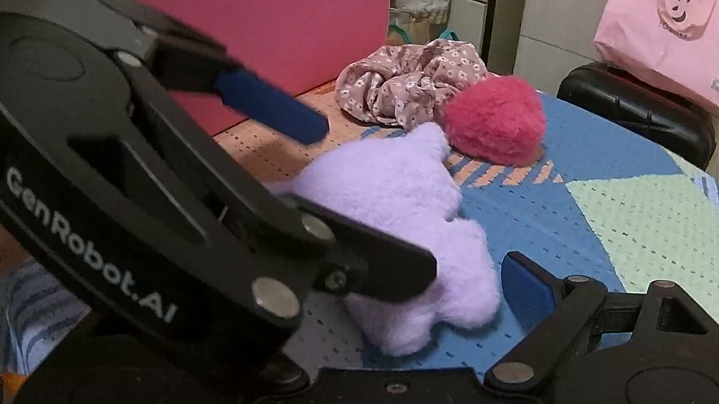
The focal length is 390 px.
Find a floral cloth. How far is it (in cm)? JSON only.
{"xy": [403, 86], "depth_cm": 22.6}
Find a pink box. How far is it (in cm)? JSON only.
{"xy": [297, 8], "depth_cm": 24.5}
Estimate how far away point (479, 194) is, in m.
0.203
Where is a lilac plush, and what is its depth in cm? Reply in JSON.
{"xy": [391, 184], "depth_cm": 14.0}
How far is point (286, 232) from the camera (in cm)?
7.3
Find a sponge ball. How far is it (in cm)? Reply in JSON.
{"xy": [494, 120], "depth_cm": 21.0}
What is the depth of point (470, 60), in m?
0.248
